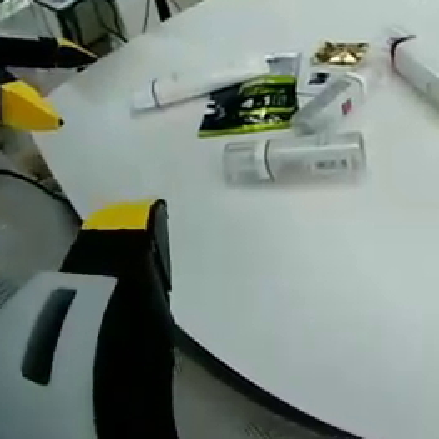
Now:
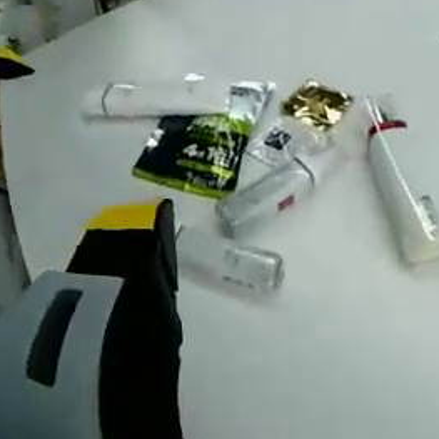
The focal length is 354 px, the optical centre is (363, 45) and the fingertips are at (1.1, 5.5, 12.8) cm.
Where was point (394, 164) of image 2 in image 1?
[418, 60]
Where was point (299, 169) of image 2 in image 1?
[349, 80]
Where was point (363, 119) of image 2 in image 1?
[381, 52]
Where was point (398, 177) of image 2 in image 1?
[424, 68]
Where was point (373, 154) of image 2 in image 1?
[399, 66]
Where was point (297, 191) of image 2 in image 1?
[352, 96]
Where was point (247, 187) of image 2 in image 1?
[311, 101]
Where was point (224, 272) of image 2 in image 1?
[317, 158]
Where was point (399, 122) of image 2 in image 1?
[411, 36]
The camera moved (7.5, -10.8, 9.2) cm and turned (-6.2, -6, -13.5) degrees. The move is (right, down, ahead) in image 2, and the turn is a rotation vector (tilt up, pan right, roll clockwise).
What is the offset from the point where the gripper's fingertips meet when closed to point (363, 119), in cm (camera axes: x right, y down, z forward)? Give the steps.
In image 1: (381, 52)
Lens distortion: small
With the camera's turn undone = (381, 52) rotated by (6.2, 6, 13.5) degrees = (421, 22)
Parallax in y = 22 − 119 = -97 px
Pixels from centre = 22 − 45 = -23 px
Depth = (focal length × move down − pixels from centre × move ahead) ÷ parallax = (354 × (-10.8) − (-23) × 9.2) ÷ (-97) = (-3823.2 − (-211.6)) ÷ (-97) = -3611.6 ÷ (-97) = 37.2 cm
Right of the camera = (x − centre x) × depth ÷ focal length = (363 − 363) × 37.2 ÷ 354 = 0.0 cm
Down from the camera = (y − centre y) × depth ÷ focal length = (119 − 45) × 37.2 ÷ 354 = 7.8 cm
Offset = (right, down, depth) − fingertips = (0.0, 7.8, 37.2) − (1.1, 5.5, 12.8) = (-1.1, 2.3, 24.4) cm
Between the fingers? no
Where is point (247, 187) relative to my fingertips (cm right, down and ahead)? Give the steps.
In image 1: (311, 101)
Lens distortion: too large to triangulate
Depth ≈ 26.0 cm
Right of the camera ≈ -9.4 cm
Down from the camera ≈ 11.5 cm
Offset = (right, down, depth) − fingertips = (-9.4, 11.5, 26.0) − (1.1, 5.5, 12.8) = (-10.5, 6.0, 13.2) cm
Between the fingers? no
